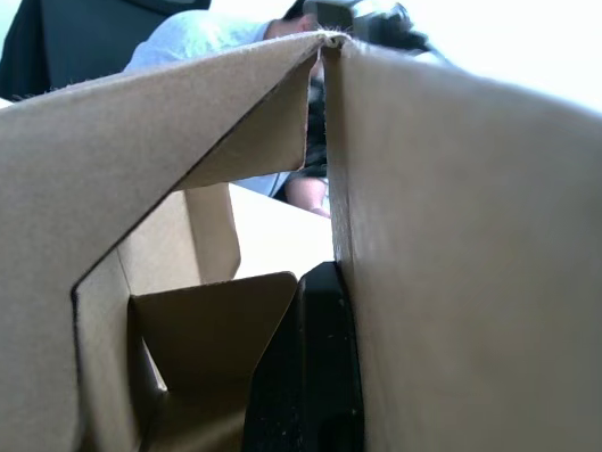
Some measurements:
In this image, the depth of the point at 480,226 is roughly 47 millimetres.
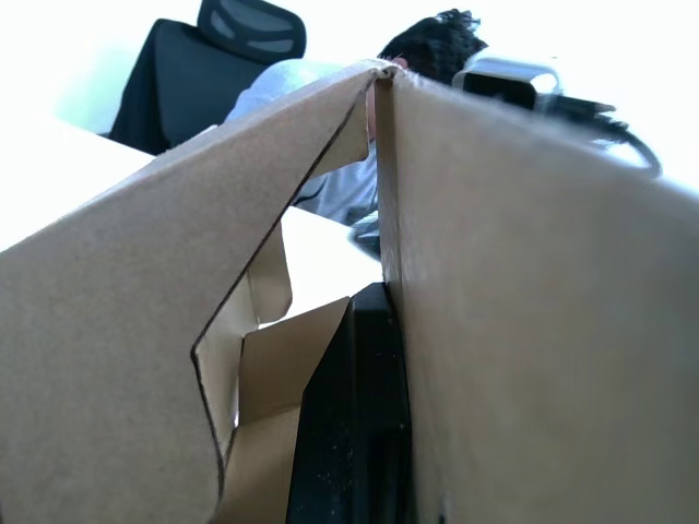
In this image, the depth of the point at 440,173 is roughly 63 millimetres.
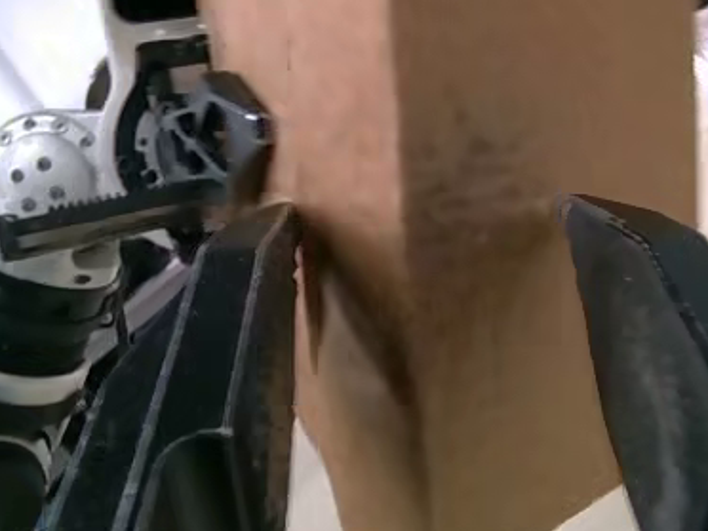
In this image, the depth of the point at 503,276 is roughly 99 millimetres.
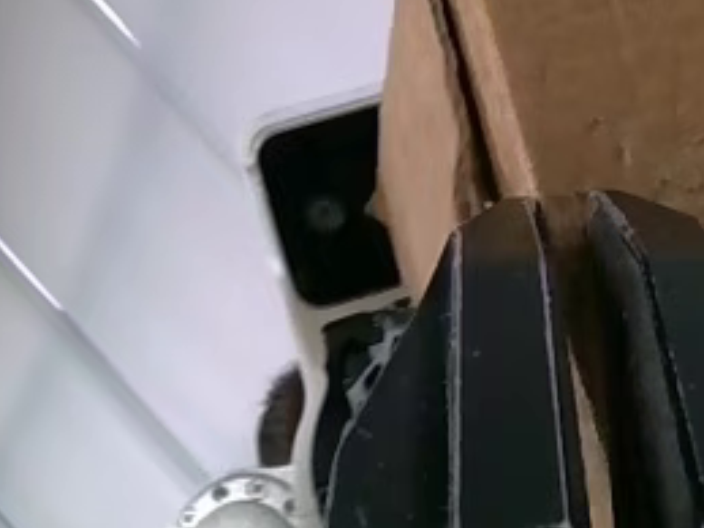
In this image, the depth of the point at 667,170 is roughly 105 millimetres.
